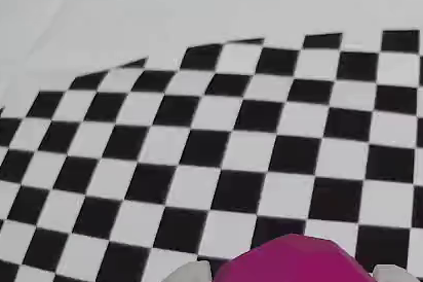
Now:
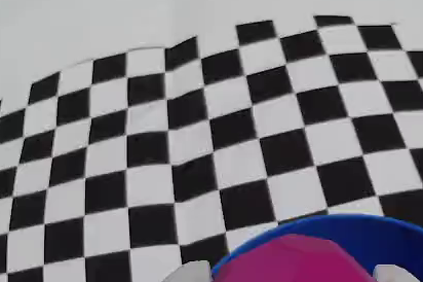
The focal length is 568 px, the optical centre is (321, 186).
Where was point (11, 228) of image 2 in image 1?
[365, 177]
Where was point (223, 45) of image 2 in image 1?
out of view
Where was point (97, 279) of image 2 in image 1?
out of view
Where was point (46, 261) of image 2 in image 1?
[411, 225]
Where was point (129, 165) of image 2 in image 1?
out of view
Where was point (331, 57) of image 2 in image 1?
out of view
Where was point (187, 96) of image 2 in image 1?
out of view
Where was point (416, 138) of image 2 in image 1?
out of view
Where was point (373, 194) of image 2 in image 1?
out of view
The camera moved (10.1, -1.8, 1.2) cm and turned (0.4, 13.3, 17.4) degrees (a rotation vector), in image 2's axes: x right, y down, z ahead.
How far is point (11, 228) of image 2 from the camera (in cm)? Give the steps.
Match in image 1: (365, 177)
Lens distortion: too large to triangulate
Depth: about 21.5 cm
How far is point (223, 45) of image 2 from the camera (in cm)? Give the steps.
Match in image 1: out of view, so can't triangulate
Depth: about 27.4 cm
